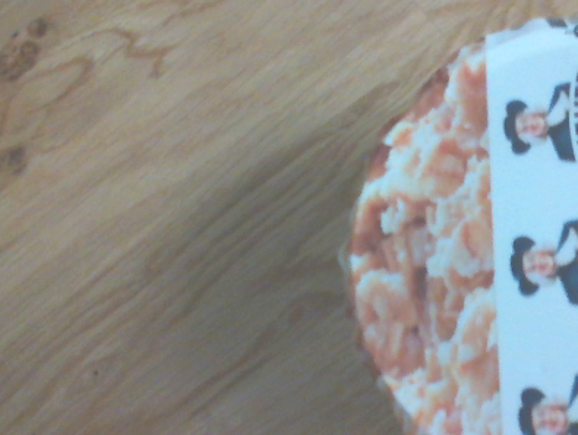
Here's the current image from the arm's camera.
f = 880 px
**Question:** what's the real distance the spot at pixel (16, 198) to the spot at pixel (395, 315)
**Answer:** 170 millimeters

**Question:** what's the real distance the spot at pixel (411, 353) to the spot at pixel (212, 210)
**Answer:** 125 millimeters

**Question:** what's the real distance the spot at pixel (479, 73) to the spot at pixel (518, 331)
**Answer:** 53 millimeters

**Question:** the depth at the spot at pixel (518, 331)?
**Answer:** 157 millimeters

